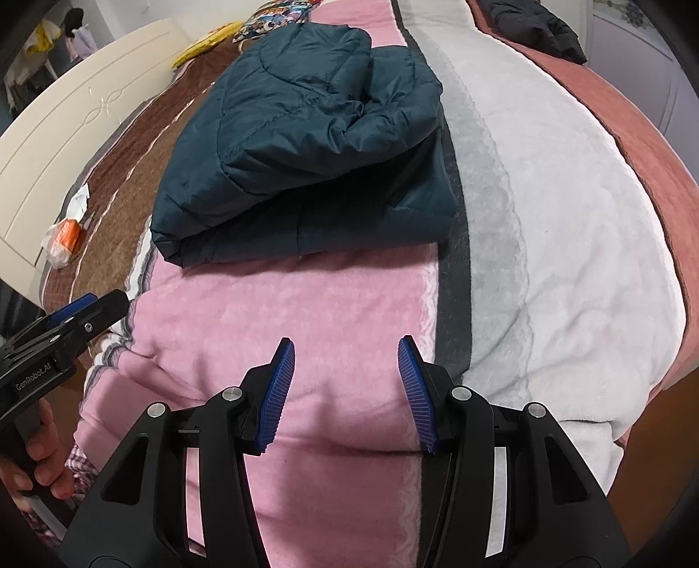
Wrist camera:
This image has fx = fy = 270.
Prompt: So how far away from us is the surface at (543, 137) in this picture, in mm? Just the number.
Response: 248

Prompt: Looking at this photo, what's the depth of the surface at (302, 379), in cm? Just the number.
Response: 18.0

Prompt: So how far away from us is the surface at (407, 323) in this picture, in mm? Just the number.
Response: 178

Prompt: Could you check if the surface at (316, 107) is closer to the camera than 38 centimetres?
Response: yes

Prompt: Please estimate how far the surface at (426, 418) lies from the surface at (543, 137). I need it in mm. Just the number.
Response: 375

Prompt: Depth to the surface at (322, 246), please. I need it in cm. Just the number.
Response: 19.6

